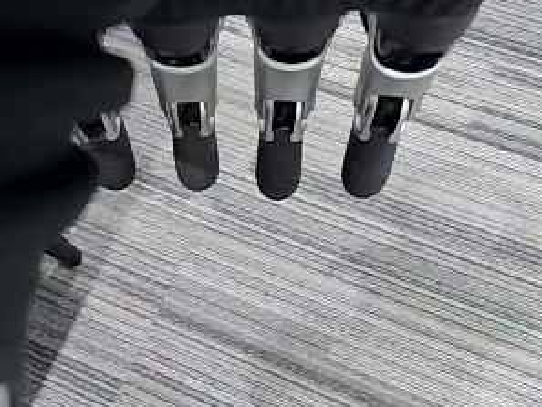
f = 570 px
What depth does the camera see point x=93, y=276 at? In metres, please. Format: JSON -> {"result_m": 0.648}
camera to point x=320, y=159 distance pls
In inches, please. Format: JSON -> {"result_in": 27.0}
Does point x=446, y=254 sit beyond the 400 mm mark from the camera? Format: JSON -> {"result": true}
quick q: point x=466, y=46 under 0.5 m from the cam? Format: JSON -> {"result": false}
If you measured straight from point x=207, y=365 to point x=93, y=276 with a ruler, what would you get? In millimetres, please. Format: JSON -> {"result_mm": 171}
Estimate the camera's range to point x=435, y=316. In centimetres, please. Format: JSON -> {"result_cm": 60.1}
